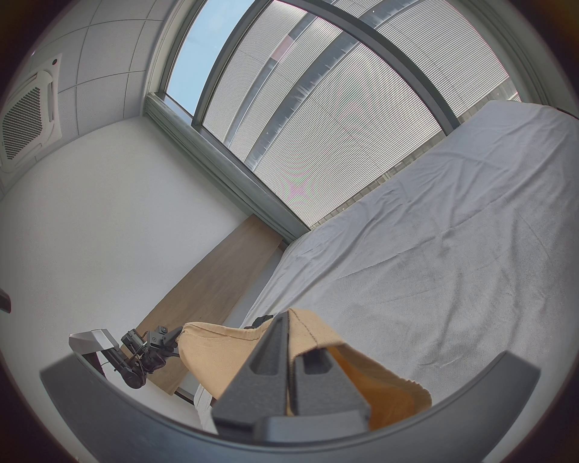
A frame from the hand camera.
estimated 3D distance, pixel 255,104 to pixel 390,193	1183 mm
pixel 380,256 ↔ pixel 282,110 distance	1156 mm
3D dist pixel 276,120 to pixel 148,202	1184 mm
